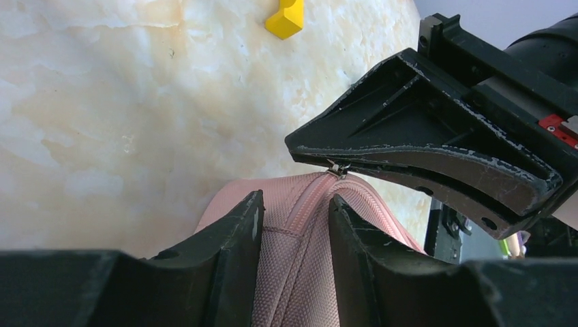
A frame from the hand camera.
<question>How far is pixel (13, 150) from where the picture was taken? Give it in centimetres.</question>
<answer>13.3 cm.</answer>
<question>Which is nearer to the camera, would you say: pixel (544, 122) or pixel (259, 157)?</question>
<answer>Pixel (544, 122).</answer>
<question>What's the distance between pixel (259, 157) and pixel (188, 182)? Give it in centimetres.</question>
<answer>6.6 cm.</answer>
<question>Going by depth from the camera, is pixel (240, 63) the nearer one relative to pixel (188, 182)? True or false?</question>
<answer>False.</answer>
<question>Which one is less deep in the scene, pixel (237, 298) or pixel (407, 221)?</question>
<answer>Pixel (237, 298).</answer>
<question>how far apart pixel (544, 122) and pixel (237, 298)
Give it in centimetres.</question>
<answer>12.7 cm.</answer>
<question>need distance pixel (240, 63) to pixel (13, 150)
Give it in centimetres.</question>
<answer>15.6 cm.</answer>
